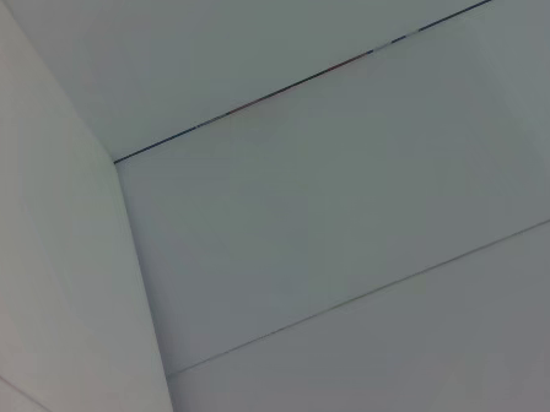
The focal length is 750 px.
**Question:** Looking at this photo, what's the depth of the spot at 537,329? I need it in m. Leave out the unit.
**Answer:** 0.921

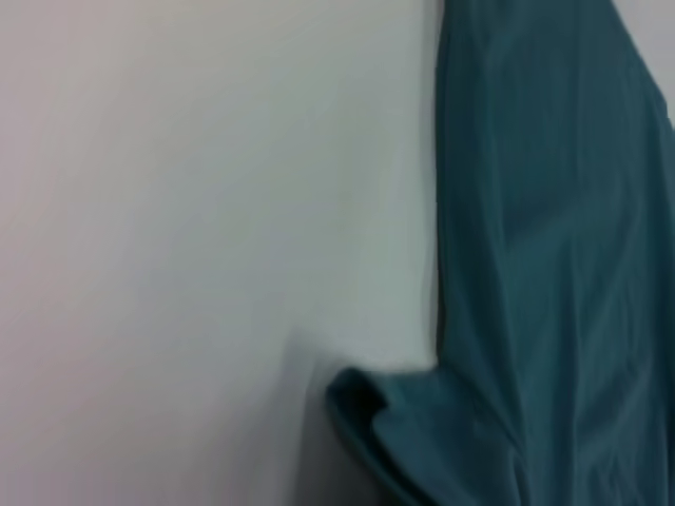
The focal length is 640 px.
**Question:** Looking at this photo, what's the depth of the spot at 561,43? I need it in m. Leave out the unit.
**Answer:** 0.451

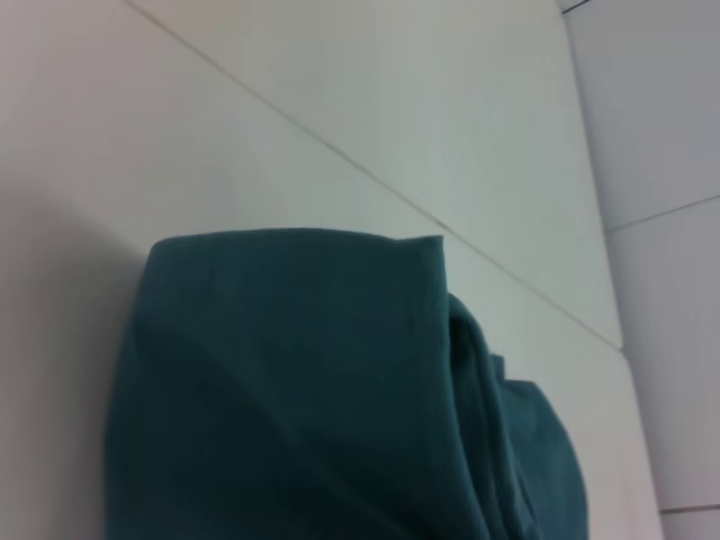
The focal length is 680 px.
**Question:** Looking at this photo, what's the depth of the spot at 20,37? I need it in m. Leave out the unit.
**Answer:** 0.286

